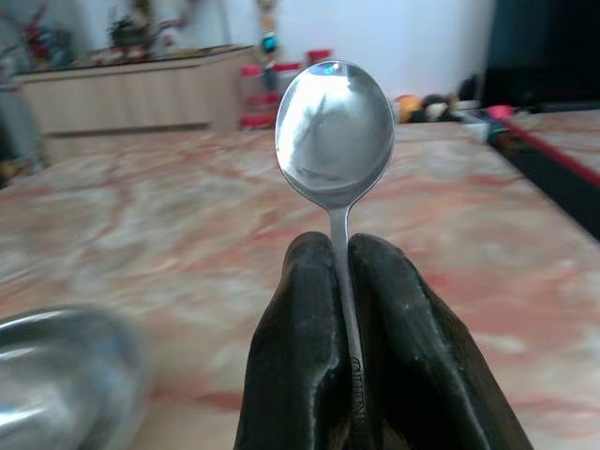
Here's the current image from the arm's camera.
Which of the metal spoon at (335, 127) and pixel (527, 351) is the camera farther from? pixel (527, 351)
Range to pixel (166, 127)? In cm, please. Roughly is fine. 106 cm
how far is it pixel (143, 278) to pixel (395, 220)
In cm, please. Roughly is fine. 28 cm
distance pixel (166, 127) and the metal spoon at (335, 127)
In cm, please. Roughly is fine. 104 cm
